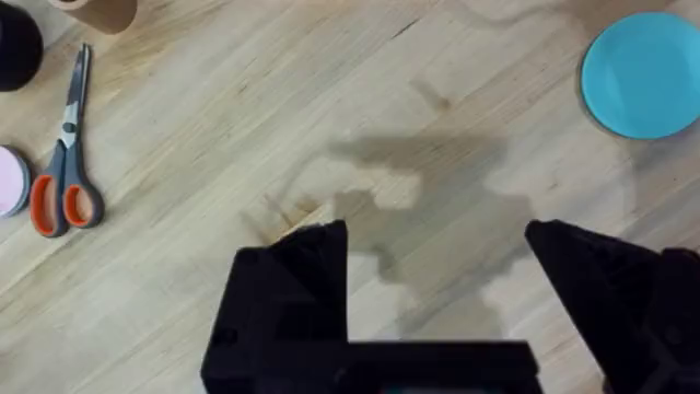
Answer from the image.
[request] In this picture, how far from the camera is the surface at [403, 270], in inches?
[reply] 15.8 inches
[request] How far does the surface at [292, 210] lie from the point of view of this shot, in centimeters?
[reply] 41.2 centimeters
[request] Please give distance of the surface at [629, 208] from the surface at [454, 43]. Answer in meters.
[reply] 0.229 meters
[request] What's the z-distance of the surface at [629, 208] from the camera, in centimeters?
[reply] 37.7 centimeters
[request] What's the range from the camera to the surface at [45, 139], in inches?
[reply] 17.3 inches
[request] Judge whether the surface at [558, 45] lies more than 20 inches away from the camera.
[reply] No
